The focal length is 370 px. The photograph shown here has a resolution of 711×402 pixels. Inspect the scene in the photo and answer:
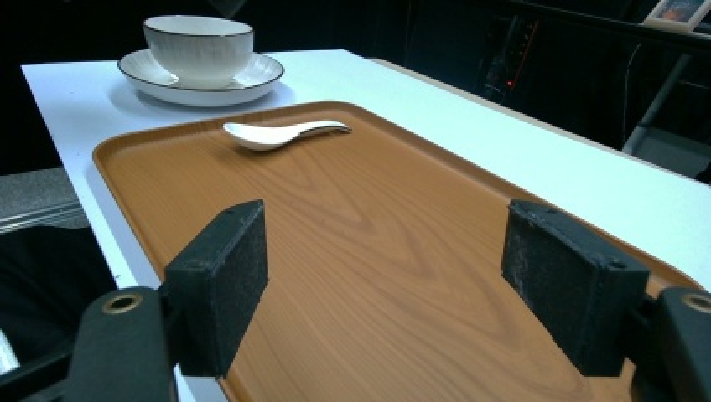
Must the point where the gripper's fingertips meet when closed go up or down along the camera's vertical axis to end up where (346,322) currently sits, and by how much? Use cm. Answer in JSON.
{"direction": "down", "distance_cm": 5.4}

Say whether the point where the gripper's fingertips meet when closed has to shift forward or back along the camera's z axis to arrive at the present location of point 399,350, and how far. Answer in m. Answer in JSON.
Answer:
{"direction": "forward", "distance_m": 0.064}

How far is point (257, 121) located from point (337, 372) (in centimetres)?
27.6

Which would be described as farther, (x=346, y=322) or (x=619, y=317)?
(x=346, y=322)

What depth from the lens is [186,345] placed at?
70 mm

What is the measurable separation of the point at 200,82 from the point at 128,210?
0.217 m

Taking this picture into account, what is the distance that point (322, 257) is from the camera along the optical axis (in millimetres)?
223

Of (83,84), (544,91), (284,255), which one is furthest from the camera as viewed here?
(544,91)

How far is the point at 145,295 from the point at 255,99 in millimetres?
393

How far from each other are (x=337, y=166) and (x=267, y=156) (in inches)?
2.45

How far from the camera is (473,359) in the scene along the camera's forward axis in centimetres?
17.6

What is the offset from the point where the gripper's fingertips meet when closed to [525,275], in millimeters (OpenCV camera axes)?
(35, 11, -19)

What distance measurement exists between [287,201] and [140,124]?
0.186m

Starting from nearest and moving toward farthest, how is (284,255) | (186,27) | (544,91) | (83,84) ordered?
(284,255) < (83,84) < (186,27) < (544,91)

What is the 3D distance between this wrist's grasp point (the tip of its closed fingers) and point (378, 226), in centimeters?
14.2

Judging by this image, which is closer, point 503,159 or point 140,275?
point 140,275

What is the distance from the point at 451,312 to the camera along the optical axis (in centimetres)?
19.9

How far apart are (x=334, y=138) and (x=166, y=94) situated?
0.569 feet

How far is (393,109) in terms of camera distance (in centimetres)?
45.9

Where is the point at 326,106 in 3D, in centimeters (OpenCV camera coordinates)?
(-3.2, -10.8, 41.3)

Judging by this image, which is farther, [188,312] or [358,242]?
[358,242]

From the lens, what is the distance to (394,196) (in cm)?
28.9

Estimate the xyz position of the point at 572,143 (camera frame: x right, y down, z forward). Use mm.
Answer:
(266, -72, 440)

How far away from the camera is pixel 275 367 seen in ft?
0.536

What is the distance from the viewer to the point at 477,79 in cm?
175.8

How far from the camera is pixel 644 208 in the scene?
0.326 meters

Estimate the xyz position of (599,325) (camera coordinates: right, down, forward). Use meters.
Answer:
(0.048, 0.024, 0.071)
